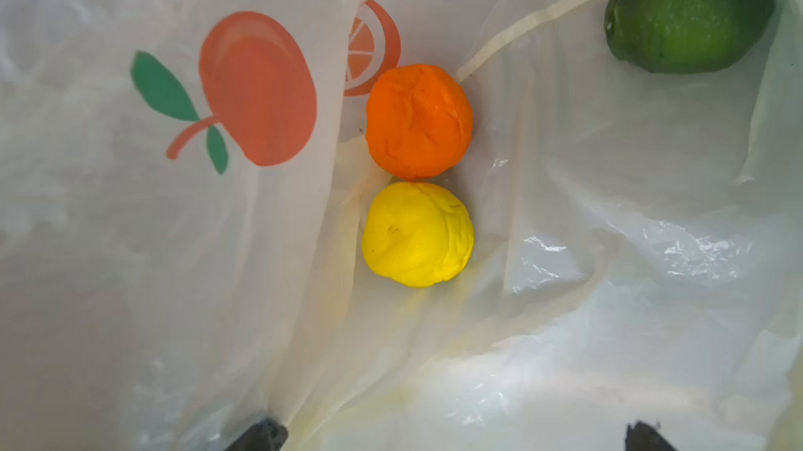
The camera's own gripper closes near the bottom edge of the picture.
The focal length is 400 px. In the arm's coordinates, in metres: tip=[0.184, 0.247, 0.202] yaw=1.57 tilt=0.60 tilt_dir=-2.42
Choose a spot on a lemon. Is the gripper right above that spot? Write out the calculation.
Lemon: pixel (418, 235)
Going straight down, the gripper lands at: (561, 287)
Error right in the picture ~ -0.080 m
Error up in the picture ~ 0.034 m
Picture right, in the arm's axes = (cos(yaw), sin(yaw)) = (cos(1.57), sin(1.57)) = (0.001, 1.000)
Picture up, in the arm's axes = (-sin(yaw), cos(yaw)) = (-1.000, 0.001)
Move = error right * picture right + error up * picture up = -0.080 * (0.001, 1.000) + 0.034 * (-1.000, 0.001) = (-0.034, -0.080) m
Goal = tip + move = (0.184, 0.247) + (-0.034, -0.080) = (0.150, 0.167) m
Distance to move = sqrt((-0.034)**2 + (-0.080)**2) = 0.087 m
Lined up (within 0.02 m)? 0.087 >= 0.02, so no
